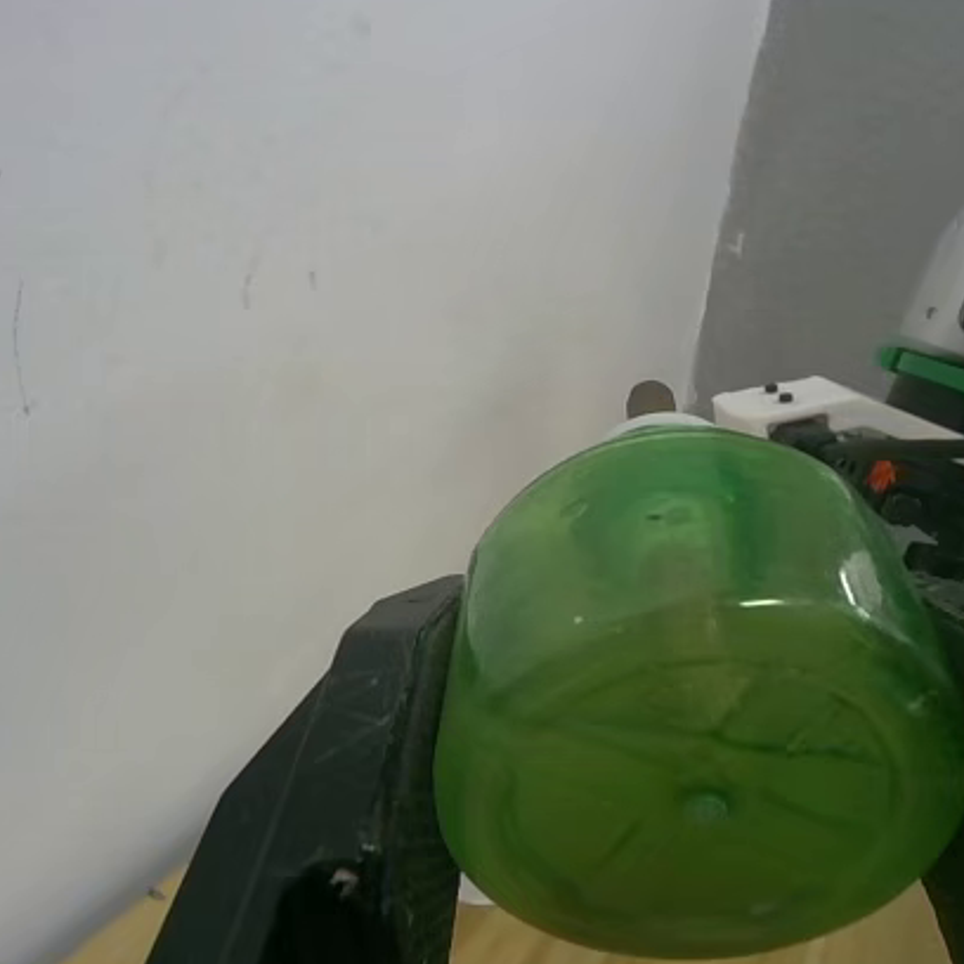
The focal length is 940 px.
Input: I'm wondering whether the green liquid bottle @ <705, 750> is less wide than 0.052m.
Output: yes
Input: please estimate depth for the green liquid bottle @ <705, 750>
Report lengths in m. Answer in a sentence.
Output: The green liquid bottle @ <705, 750> sits about 0.068m away.
